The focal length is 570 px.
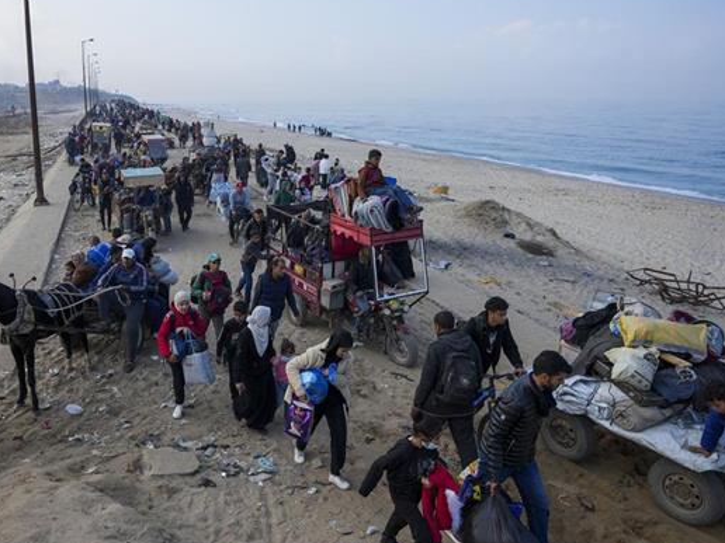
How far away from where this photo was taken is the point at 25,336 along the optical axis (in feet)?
21.6

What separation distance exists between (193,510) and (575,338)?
15.2 ft

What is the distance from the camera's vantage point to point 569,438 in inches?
239

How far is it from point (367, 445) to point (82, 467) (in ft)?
9.70

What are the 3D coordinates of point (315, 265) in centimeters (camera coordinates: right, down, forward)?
(-73, -9, 868)

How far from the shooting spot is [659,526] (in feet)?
17.1

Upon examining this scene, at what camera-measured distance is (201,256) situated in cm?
1325

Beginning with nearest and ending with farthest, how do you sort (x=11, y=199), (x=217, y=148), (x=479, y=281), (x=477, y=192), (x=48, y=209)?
(x=479, y=281)
(x=48, y=209)
(x=11, y=199)
(x=217, y=148)
(x=477, y=192)

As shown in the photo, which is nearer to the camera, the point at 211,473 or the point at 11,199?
the point at 211,473

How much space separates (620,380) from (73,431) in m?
5.80

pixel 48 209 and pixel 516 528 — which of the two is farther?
pixel 48 209

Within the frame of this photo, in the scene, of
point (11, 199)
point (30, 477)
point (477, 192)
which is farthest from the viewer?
point (477, 192)

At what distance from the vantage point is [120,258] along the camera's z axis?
26.3ft

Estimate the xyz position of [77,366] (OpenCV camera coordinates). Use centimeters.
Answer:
(-398, 133, 777)

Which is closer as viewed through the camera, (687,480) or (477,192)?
(687,480)

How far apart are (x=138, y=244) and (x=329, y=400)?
463 cm

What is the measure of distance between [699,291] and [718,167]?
40348 millimetres

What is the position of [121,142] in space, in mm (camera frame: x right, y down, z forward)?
(-13032, -6982, 30203)

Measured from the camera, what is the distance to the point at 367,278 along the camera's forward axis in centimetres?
858

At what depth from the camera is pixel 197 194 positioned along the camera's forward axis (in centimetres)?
1986

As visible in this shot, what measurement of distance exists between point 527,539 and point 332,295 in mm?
5002

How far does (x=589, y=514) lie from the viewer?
211 inches

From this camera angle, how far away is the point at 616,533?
5127 mm
